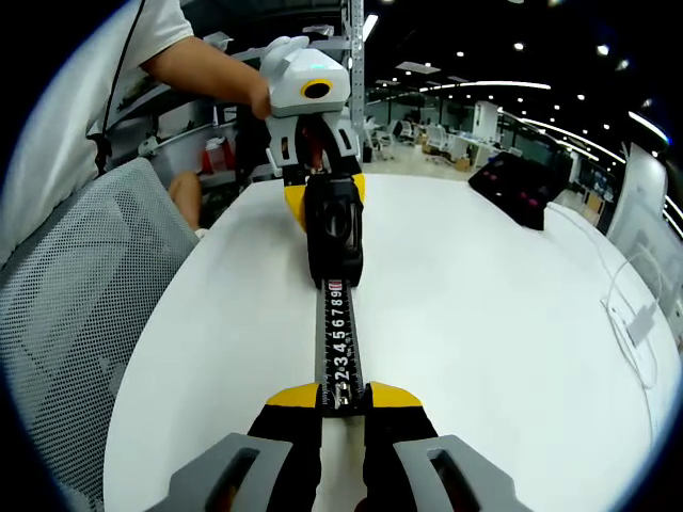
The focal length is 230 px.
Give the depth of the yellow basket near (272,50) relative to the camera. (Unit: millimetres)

I can't spot any yellow basket.

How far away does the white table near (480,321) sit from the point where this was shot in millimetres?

169 mm

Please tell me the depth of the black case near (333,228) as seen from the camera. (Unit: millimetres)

182 mm

